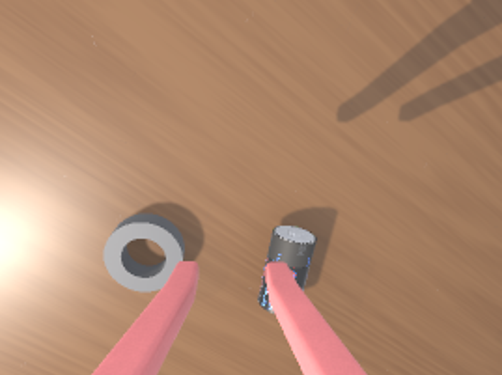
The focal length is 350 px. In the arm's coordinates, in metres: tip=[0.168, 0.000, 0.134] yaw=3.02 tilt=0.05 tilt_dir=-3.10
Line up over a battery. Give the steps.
Battery: pixel (290, 252)
Spot straight below the gripper: (225, 195)
Gap right in the image ≈ 0.045 m
Gap up in the image ≈ -0.033 m
Image right, in the arm's axes = (cos(yaw), sin(yaw)) = (cos(3.02), sin(3.02)) = (-0.993, 0.121)
Image up, in the arm's axes = (-sin(yaw), cos(yaw)) = (-0.121, -0.993)
Move = gap right × image right + gap up × image up = 0.045 × (-0.993, 0.121) + (-0.033) × (-0.121, -0.993) = (-0.041, 0.038) m
New position = tip + move = (0.168, 0.000) + (-0.041, 0.038) = (0.127, 0.038) m
Distance to move = √((-0.041)² + 0.038²) = 0.056 m
Lined up already (within 0.02 m)? 0.056 ≥ 0.02, so no
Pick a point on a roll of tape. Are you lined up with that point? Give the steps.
Roll of tape: pixel (139, 271)
Spot straight below the gripper: (225, 195)
Gap right in the image ≈ -0.066 m
Gap up in the image ≈ -0.057 m
Image right, in the arm's axes = (cos(yaw), sin(yaw)) = (cos(3.02), sin(3.02)) = (-0.993, 0.121)
Image up, in the arm's axes = (-sin(yaw), cos(yaw)) = (-0.121, -0.993)
Move = gap right × image right + gap up × image up = -0.066 × (-0.993, 0.121) + (-0.057) × (-0.121, -0.993) = (0.072, 0.049) m
New position = tip + move = (0.168, 0.000) + (0.072, 0.049) = (0.240, 0.049) m
Distance to move = √(0.072² + 0.049²) = 0.087 m
Lined up (within 0.02 m)? 0.087 ≥ 0.02, so no
